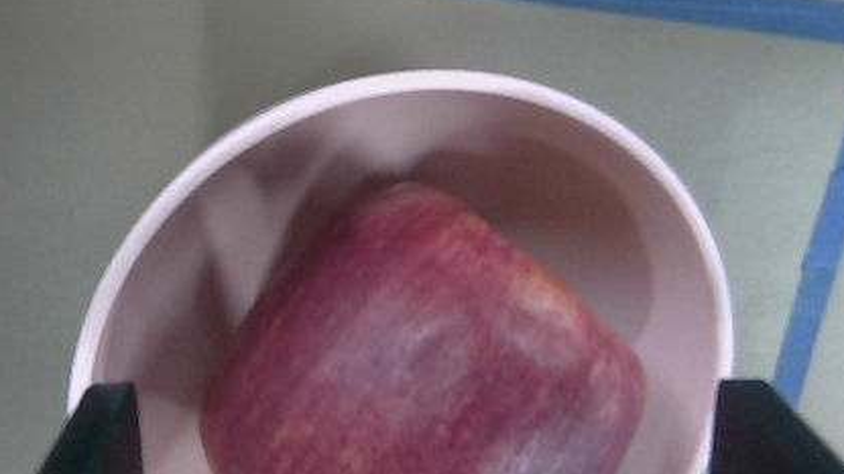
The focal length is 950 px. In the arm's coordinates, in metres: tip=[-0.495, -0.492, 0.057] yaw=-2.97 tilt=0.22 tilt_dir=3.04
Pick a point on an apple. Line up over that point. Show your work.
Apple: pixel (422, 411)
Spot straight below the gripper: (419, 405)
Error right in the image ≈ 0.000 m
Error up in the image ≈ -0.001 m
Image right, in the arm's axes = (cos(yaw), sin(yaw)) = (cos(-2.97), sin(-2.97)) = (-0.985, -0.171)
Image up, in the arm's axes = (-sin(yaw), cos(yaw)) = (0.171, -0.985)
Move = error right * image right + error up * image up = 0.000 * (-0.985, -0.171) + (-0.001) * (0.171, -0.985) = (0.000, 0.001) m
Target = tip + move = (-0.495, -0.492) + (0.000, 0.001) = (-0.495, -0.491) m
Distance to move = sqrt(0.000^2 + 0.001^2) = 0.001 m
Lined up before moving (within 0.02 m)? 0.001 < 0.02, so yes
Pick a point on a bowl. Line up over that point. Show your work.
Bowl: pixel (537, 161)
Spot straight below the gripper: (419, 405)
Error right in the image ≈ 0.033 m
Error up in the image ≈ 0.033 m
Image right, in the arm's axes = (cos(yaw), sin(yaw)) = (cos(-2.97), sin(-2.97)) = (-0.985, -0.171)
Image up, in the arm's axes = (-sin(yaw), cos(yaw)) = (0.171, -0.985)
Move = error right * image right + error up * image up = 0.033 * (-0.985, -0.171) + 0.033 * (0.171, -0.985) = (-0.027, -0.038) m
Target = tip + move = (-0.495, -0.492) + (-0.027, -0.038) = (-0.522, -0.530) m
Distance to move = sqrt((-0.027)^2 + (-0.038)^2) = 0.047 m
Lined up before moving (within 0.02 m)? 0.047 >= 0.02, so no
